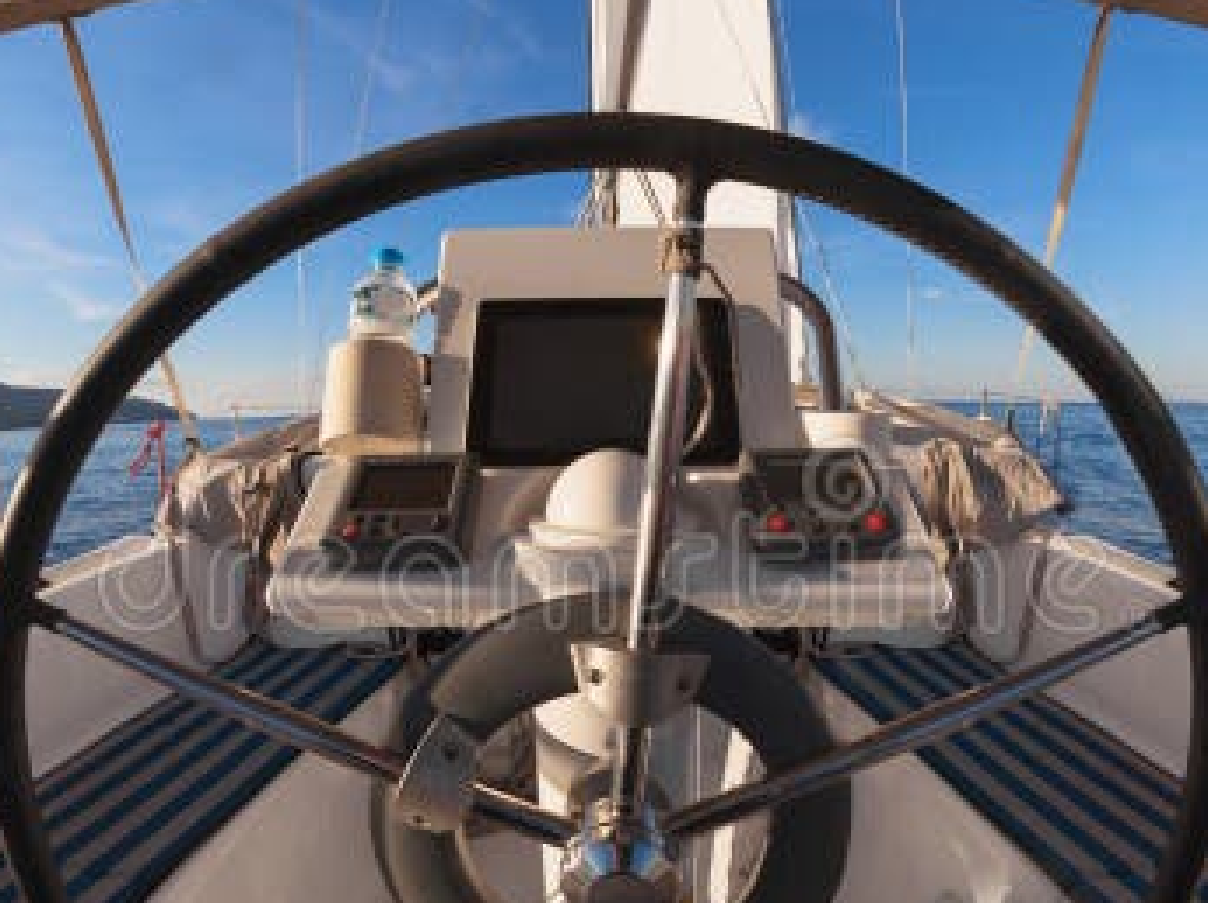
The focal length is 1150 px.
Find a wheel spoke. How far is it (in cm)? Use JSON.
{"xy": [292, 722], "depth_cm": 77.8}
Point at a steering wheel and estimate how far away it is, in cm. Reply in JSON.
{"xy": [639, 691], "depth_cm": 73.7}
